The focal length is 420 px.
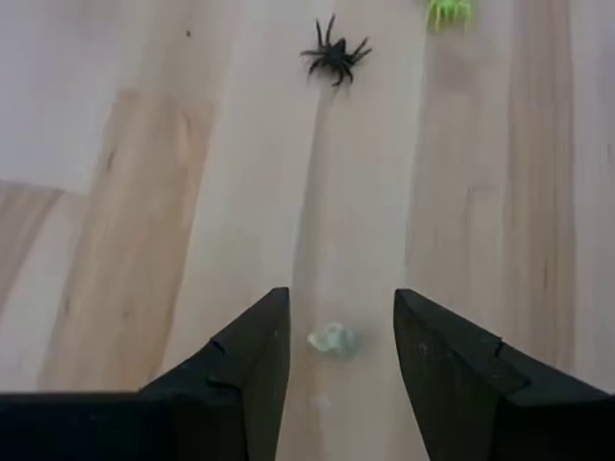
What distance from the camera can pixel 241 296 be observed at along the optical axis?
16.5 centimetres

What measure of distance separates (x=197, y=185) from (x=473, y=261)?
0.399 ft

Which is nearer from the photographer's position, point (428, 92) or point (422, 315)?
point (422, 315)

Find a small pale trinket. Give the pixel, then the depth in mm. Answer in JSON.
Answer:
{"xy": [331, 338], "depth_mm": 163}

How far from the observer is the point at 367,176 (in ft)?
0.595

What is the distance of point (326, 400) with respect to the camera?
16.1 centimetres

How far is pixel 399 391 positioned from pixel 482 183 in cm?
9.8

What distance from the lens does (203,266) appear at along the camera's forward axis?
165 mm

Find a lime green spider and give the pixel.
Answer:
[450, 12]

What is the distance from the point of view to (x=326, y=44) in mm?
192

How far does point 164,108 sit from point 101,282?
0.076 m

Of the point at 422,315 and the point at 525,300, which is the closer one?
the point at 422,315

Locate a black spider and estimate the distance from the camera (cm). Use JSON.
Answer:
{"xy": [335, 55], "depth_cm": 19.1}

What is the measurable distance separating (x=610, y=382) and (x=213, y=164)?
0.193 meters

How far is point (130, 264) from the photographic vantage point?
162 millimetres

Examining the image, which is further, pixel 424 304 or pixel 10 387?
pixel 10 387

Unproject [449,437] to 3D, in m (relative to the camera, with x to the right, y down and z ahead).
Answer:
(0.026, 0.038, 0.075)

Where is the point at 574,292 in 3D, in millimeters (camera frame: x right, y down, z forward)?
(118, 28, 182)

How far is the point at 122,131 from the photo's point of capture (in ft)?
0.565

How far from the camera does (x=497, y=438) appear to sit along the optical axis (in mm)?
60
